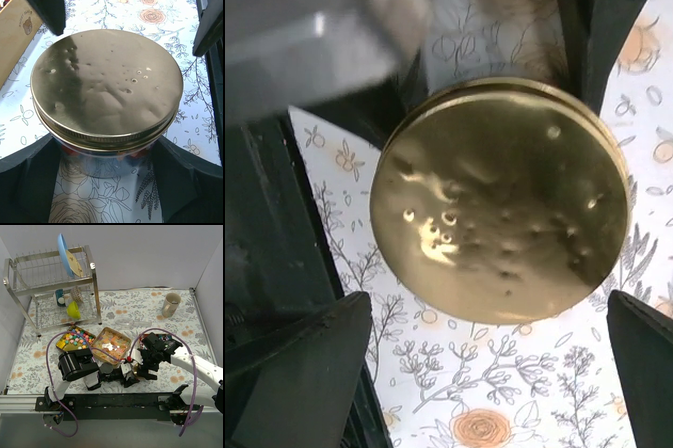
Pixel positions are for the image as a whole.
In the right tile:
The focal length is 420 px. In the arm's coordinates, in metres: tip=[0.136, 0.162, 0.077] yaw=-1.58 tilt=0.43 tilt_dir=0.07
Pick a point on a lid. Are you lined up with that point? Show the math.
Lid: at (502, 199)
Spot straight below the gripper: (489, 300)
Offset right in the picture ≈ 0.005 m
Offset up in the picture ≈ 0.038 m
Picture right, in the arm's axes = (cos(yaw), sin(yaw)) = (cos(-1.58), sin(-1.58)) = (-0.009, -1.000)
Picture up, in the arm's axes = (-sin(yaw), cos(yaw)) = (1.000, -0.009)
Move = offset right · picture right + offset up · picture up = 0.005 · (-0.009, -1.000) + 0.038 · (1.000, -0.009) = (0.038, -0.005) m
Target = tip + move = (0.136, 0.162) + (0.038, -0.005) = (0.174, 0.157) m
Length of the move = √(0.038² + (-0.005)²) = 0.038 m
Lined up (within 0.02 m)? 0.038 ≥ 0.02, so no
